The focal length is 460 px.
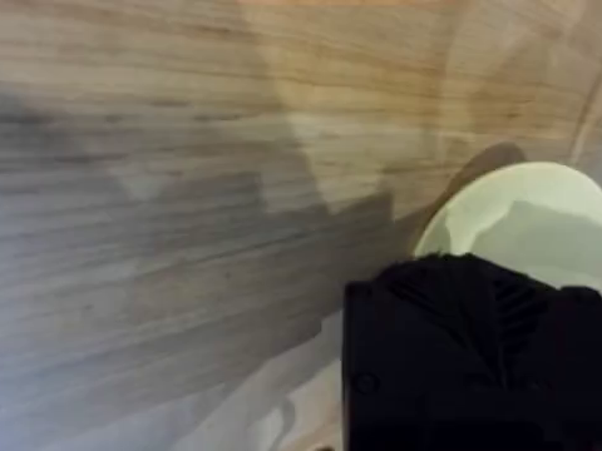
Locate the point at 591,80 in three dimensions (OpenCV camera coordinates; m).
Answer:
(0.164, -0.082, 0.249)

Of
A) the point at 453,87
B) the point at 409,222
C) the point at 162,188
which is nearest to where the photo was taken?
the point at 162,188

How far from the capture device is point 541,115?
0.226 m

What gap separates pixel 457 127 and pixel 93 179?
0.458 feet

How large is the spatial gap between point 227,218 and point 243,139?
23mm

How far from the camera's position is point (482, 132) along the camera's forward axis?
19.8cm

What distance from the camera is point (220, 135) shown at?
0.400 feet

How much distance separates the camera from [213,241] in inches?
5.22

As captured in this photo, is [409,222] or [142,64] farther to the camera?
[409,222]

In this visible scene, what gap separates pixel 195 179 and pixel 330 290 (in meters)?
0.074

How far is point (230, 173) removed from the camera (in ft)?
0.420

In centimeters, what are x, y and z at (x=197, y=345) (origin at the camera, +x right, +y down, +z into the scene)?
(-3.2, 3.7, 14.3)

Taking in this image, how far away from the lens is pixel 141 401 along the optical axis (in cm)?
13.8

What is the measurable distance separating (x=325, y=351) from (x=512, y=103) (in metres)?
0.140

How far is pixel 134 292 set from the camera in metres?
0.124

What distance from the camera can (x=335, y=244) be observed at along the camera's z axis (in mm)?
165

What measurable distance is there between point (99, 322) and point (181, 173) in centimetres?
4.4

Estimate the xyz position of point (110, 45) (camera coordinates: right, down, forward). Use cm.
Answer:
(-4.0, -3.8, 9.9)

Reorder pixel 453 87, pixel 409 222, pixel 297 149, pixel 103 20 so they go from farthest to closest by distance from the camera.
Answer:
pixel 409 222, pixel 453 87, pixel 297 149, pixel 103 20

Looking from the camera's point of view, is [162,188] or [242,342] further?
[242,342]

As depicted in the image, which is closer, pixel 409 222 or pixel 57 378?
pixel 57 378

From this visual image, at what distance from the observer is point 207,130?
11.9 centimetres

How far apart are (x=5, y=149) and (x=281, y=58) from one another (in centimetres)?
6.8
